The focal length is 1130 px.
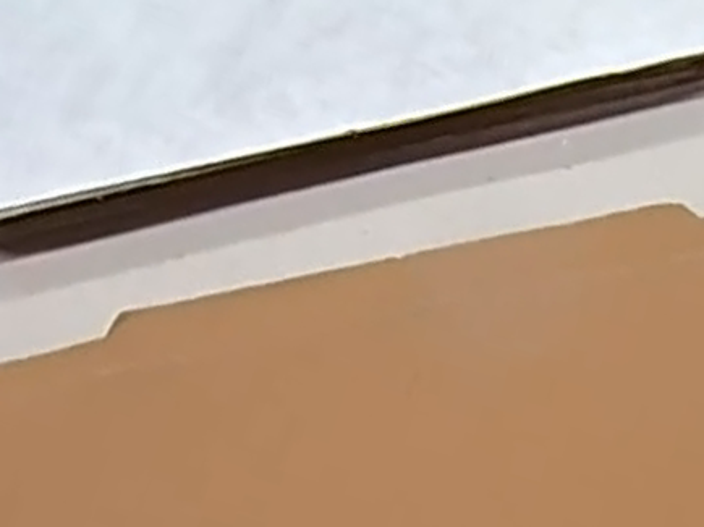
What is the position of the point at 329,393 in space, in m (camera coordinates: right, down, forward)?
(-0.005, 0.042, 0.380)

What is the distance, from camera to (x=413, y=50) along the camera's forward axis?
1.370 feet

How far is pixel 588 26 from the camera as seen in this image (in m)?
0.412

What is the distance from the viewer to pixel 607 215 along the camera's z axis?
1.300 ft

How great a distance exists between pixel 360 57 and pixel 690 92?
0.125m

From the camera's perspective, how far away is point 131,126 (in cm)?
43.2

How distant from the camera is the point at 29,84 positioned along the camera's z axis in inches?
17.36

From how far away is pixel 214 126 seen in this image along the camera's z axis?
424 mm

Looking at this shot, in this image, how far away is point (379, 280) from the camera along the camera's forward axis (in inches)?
15.72

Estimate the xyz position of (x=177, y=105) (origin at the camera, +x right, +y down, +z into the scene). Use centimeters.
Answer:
(-6.2, -5.9, 43.0)

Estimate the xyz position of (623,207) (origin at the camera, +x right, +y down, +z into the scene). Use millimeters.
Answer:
(98, -20, 396)

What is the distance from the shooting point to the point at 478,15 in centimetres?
42.1

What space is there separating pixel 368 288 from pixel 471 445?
0.067 meters

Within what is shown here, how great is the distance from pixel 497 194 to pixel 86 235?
14.6 cm

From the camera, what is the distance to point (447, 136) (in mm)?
414
